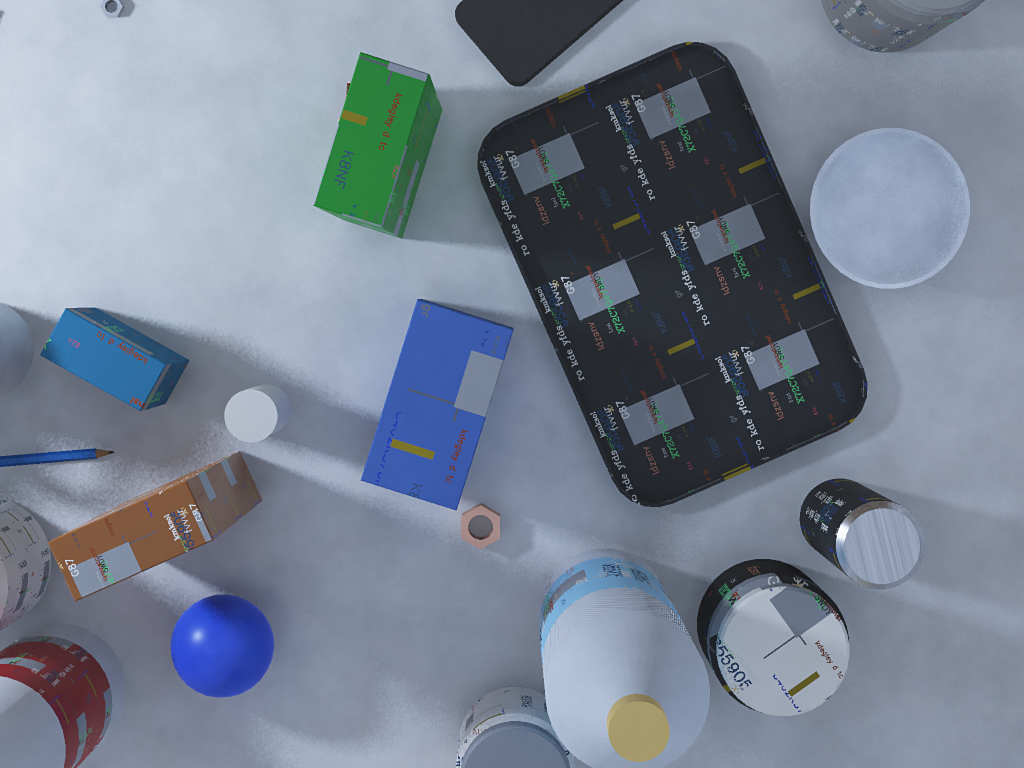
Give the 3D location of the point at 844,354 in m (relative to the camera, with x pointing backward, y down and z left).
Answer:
(-1.121, -0.020, -0.221)

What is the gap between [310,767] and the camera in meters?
1.138

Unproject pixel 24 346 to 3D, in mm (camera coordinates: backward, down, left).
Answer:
(-1102, -25, 319)

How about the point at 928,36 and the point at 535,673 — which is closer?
the point at 928,36

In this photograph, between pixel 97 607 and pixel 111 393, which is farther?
pixel 97 607

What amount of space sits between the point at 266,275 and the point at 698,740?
1.398 feet

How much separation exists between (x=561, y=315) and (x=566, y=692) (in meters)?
0.316

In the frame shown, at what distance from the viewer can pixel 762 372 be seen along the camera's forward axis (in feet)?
3.680

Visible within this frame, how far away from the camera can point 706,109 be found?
1.113 metres

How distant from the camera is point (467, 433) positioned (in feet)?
3.448

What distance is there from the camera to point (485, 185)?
3.631 ft

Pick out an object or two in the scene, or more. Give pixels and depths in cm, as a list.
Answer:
- jar (773, 637): 103.6 cm
- tray (672, 274): 111.8 cm

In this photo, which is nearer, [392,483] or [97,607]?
[392,483]

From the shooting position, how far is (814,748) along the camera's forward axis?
1137mm

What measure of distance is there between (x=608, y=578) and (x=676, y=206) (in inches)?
10.33

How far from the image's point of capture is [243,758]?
3.731ft

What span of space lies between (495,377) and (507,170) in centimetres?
15.2

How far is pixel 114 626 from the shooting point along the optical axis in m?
1.133
